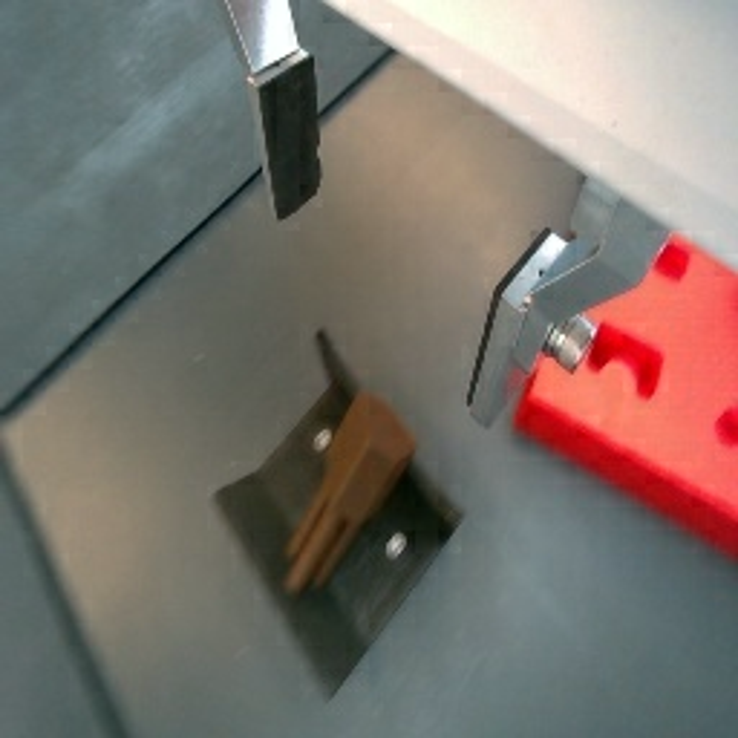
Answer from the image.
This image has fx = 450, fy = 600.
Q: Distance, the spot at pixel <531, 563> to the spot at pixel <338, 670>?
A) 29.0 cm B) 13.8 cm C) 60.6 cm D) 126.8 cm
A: B
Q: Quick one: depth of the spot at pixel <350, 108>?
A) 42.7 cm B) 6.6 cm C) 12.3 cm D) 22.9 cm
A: A
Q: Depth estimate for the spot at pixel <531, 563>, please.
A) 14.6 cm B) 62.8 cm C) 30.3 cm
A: C
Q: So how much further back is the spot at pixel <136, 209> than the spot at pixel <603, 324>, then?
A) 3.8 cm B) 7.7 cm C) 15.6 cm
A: B
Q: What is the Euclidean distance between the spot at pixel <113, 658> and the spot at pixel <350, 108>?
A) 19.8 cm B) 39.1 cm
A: B
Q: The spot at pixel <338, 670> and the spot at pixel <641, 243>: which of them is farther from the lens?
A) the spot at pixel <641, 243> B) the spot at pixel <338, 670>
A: B
